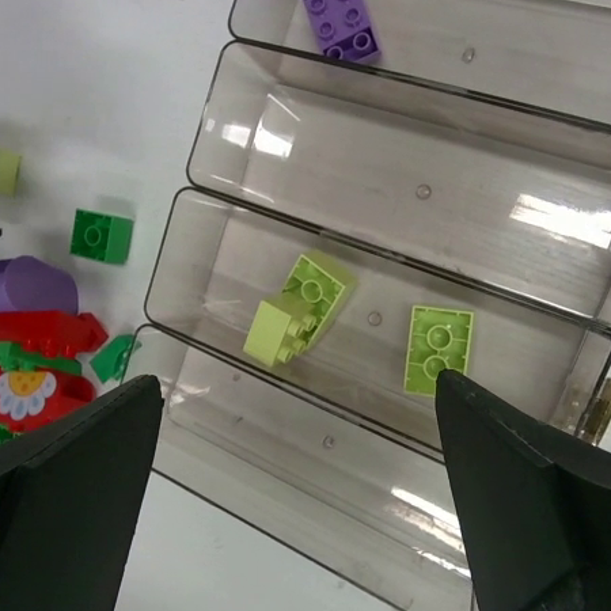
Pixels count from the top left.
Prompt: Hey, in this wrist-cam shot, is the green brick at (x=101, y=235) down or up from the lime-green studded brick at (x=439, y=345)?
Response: up

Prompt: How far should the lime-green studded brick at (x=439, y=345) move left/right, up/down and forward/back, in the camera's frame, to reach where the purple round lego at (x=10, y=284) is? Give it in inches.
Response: left 10.1 in, up 1.4 in, forward 1.9 in

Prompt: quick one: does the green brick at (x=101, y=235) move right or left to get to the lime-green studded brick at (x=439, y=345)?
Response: right

